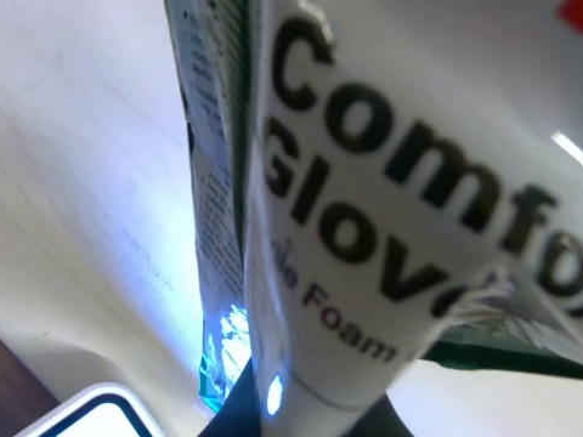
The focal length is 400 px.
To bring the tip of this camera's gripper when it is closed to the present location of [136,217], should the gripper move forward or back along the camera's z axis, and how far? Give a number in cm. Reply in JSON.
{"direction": "forward", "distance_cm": 16.9}

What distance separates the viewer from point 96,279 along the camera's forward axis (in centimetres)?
28.2

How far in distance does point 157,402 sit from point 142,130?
199 mm

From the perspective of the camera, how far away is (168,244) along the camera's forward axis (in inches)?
10.37

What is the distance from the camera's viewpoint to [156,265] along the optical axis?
26.9 centimetres

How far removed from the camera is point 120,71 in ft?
0.794

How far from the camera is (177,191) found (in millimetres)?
253

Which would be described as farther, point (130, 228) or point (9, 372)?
point (9, 372)

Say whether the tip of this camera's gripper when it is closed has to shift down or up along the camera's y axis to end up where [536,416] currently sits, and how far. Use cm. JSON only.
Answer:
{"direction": "down", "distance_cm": 8.7}

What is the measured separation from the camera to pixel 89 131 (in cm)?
25.6

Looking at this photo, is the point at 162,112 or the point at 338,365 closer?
the point at 338,365

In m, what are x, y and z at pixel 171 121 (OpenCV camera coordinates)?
(-0.073, -0.059, 0.243)

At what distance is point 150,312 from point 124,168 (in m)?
0.102

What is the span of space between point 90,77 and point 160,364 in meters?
0.201

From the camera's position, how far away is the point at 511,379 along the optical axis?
0.761 feet

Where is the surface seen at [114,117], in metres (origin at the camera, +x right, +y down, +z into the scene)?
(-0.111, -0.064, 0.250)

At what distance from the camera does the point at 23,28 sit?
24.9 cm

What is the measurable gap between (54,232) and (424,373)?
0.267 metres

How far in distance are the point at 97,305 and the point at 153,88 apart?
15.9 centimetres

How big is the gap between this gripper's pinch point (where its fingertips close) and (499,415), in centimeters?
21.2

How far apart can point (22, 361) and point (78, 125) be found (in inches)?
7.47

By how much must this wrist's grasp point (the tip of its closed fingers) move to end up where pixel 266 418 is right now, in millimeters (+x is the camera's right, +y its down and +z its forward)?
(-7, -4, -34)

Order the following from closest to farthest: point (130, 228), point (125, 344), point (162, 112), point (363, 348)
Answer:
point (363, 348), point (162, 112), point (130, 228), point (125, 344)

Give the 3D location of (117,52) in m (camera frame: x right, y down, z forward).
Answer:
(-0.105, -0.100, 0.240)

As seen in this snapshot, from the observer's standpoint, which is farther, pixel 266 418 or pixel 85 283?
pixel 85 283

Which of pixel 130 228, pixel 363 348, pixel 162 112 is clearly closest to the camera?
pixel 363 348

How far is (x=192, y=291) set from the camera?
26.8 cm
